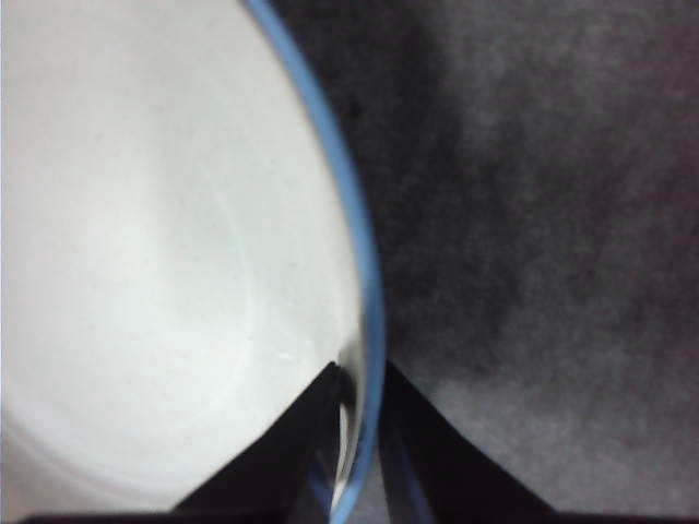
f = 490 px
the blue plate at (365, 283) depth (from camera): 127 mm
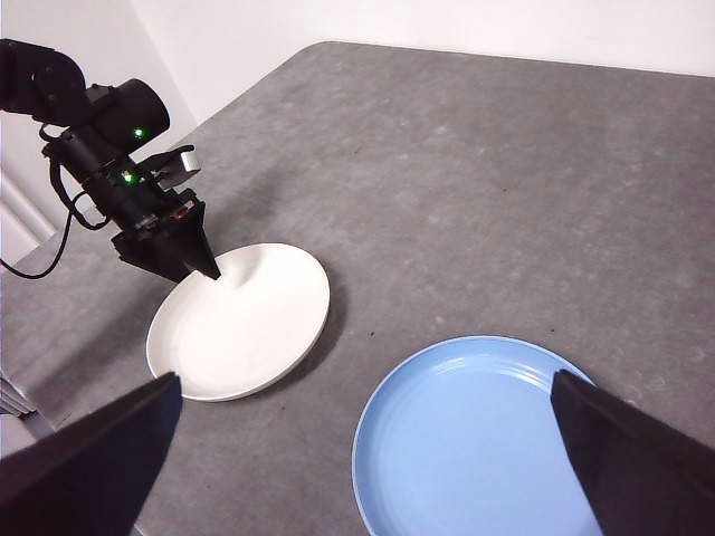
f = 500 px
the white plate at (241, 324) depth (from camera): 542 mm
